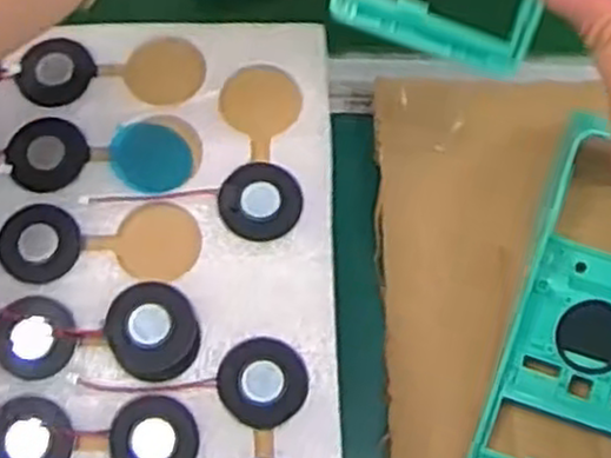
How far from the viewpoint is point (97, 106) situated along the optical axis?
37.7 centimetres

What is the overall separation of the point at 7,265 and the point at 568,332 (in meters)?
0.266

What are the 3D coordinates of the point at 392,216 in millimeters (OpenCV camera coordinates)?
(46, -7, 474)

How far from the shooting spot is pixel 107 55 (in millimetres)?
387

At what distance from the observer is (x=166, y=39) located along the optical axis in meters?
0.390

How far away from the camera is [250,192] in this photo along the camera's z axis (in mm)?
364

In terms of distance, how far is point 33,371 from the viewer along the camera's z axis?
34.1 cm

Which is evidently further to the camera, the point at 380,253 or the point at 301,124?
the point at 380,253

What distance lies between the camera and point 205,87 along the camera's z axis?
0.382 m

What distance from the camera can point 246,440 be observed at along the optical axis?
33.5 centimetres

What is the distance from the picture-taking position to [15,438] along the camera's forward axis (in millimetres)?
330

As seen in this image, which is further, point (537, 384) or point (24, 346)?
point (537, 384)

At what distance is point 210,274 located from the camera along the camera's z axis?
13.89 inches

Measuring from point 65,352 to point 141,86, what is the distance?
11.9cm

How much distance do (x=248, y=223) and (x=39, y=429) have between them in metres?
0.115

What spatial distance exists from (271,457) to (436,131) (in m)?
0.223

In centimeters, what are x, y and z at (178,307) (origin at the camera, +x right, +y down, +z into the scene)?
(-5.0, 3.1, 34.5)

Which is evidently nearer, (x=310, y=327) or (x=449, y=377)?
(x=310, y=327)

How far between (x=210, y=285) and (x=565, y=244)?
209 millimetres

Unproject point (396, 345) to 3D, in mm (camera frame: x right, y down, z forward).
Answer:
(46, 59, 453)

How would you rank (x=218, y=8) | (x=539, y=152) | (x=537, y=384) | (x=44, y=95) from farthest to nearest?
(x=218, y=8) > (x=539, y=152) > (x=537, y=384) > (x=44, y=95)

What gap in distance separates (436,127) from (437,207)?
0.147 ft

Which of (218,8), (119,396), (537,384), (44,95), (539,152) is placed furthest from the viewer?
(218,8)
